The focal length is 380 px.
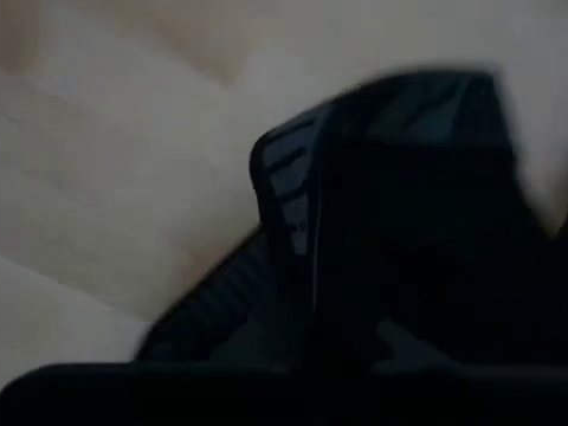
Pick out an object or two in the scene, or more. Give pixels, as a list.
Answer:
- cloth itself (408, 213)

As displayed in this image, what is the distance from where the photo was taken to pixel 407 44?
0.685ft

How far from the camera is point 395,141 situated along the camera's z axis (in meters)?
0.186

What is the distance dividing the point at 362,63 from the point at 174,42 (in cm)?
10.0

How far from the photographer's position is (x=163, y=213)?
0.656 feet

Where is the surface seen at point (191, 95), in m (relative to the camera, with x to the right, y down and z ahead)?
(-0.049, -0.062, 0.200)

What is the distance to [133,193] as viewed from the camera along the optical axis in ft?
0.652

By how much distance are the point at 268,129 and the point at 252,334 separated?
0.153 m

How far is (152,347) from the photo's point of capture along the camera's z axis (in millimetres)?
199

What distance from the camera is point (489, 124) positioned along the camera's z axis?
19.5cm

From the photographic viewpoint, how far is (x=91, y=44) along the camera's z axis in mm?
196

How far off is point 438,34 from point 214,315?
0.630 feet

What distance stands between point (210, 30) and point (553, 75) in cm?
19.0

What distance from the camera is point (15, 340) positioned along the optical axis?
0.640 feet

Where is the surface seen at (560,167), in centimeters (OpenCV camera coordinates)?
(15.4, -2.5, 21.9)
